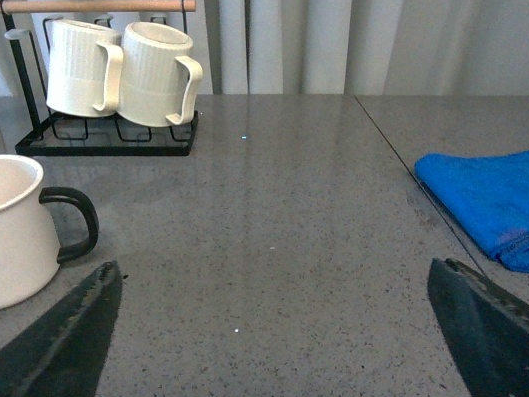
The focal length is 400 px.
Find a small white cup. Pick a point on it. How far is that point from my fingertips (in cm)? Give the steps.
Where the fingertips would meet: pixel (261, 269), depth ≈ 10.0 cm
Small white cup: pixel (86, 54), depth ≈ 43.3 cm
Forward = object depth − fingertip depth = 43.3 − 10.0 = 33.3 cm
Right of the fingertips ≈ -16.5 cm
Down from the fingertips ≈ -16.0 cm
Straight-line distance = √(forward² + right² + down²) = √(33.3² + (-16.5)² + (-16.0)²) = 40.5 cm
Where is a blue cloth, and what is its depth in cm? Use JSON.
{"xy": [497, 195], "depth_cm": 38.8}
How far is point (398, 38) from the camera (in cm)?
69.9
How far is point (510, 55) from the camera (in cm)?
71.4
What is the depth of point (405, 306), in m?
0.291
